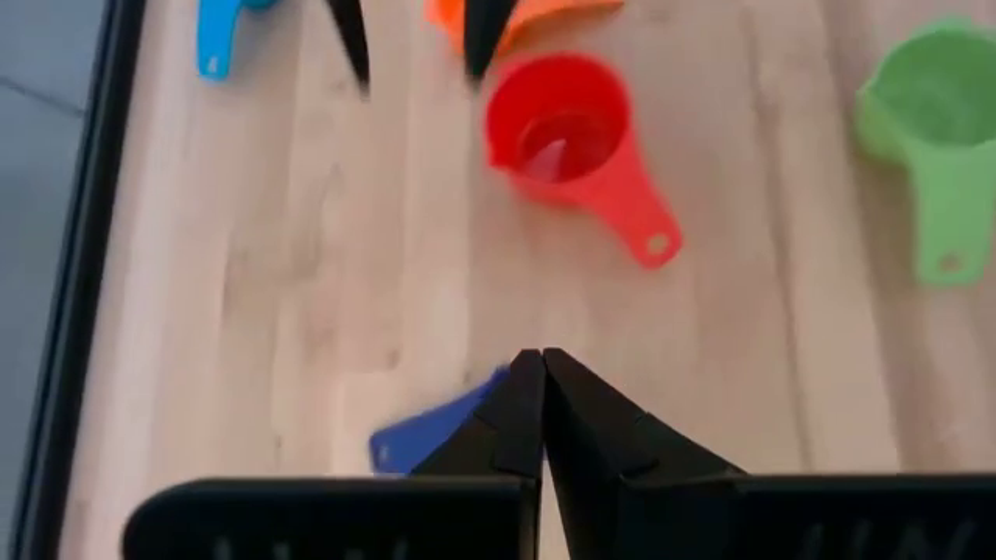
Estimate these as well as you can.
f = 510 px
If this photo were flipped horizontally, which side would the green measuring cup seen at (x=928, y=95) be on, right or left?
left

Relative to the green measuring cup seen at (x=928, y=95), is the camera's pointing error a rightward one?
no

